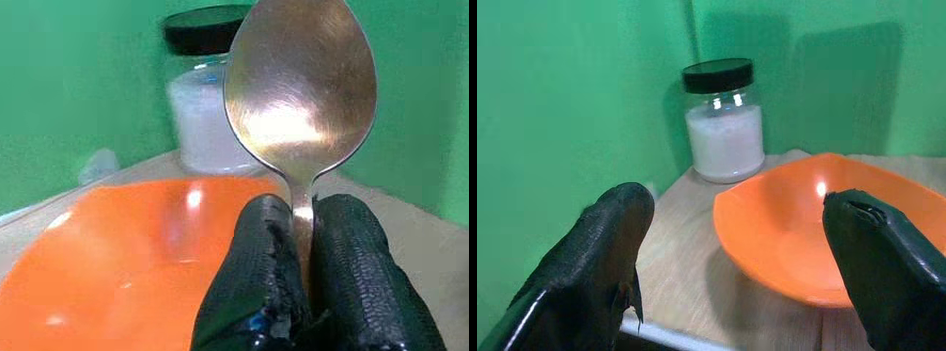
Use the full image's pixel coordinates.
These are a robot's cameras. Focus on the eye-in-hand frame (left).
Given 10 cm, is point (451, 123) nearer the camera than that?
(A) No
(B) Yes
(A)
